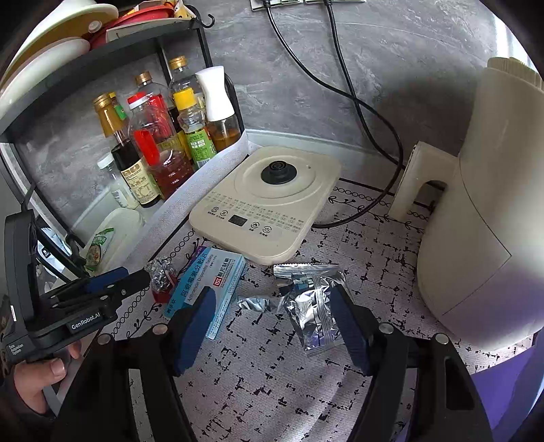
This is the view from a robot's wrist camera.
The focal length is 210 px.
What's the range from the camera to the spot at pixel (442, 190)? Its depth is about 24.1 centimeters.
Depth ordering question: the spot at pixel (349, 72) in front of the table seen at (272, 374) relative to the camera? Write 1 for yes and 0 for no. 0
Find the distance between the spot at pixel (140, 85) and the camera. 28.2 centimeters, roughly.
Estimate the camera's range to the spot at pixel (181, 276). About 26.2 centimeters.
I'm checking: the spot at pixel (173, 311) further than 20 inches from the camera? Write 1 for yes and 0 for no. 0
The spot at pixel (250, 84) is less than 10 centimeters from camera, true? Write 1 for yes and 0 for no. 0
